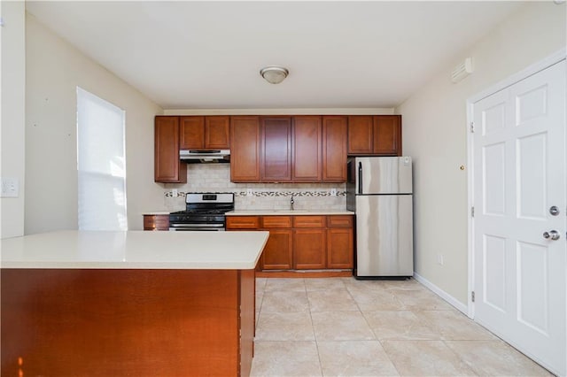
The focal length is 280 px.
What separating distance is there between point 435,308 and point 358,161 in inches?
73.6

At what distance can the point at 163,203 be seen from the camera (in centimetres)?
438

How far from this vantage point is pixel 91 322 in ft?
4.26

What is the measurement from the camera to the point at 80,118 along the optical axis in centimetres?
259

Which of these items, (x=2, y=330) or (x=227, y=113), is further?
(x=227, y=113)

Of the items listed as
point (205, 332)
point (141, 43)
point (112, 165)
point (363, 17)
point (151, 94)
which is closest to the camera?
point (205, 332)

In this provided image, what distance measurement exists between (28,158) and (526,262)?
144 inches

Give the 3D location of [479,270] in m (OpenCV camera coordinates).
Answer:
(1.70, 0.71, 2.40)

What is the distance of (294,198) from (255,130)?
122cm

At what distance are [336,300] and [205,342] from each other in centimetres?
201

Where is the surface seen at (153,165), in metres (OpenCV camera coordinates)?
(-1.91, -0.35, 4.09)

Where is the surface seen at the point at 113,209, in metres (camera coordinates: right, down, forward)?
(-1.91, 0.23, 3.13)

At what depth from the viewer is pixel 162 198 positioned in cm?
435

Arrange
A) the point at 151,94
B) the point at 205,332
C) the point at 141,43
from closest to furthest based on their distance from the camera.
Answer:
the point at 205,332 < the point at 141,43 < the point at 151,94

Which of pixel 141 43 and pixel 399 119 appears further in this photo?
pixel 399 119

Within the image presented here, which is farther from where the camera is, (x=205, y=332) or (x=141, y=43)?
(x=141, y=43)

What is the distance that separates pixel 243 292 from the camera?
1425 millimetres

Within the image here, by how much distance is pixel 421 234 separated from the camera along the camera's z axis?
3506 millimetres

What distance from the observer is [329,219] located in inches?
152

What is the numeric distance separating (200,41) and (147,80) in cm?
120

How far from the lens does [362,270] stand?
12.0 ft

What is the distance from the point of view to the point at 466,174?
8.39 feet

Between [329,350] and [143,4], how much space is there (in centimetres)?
279
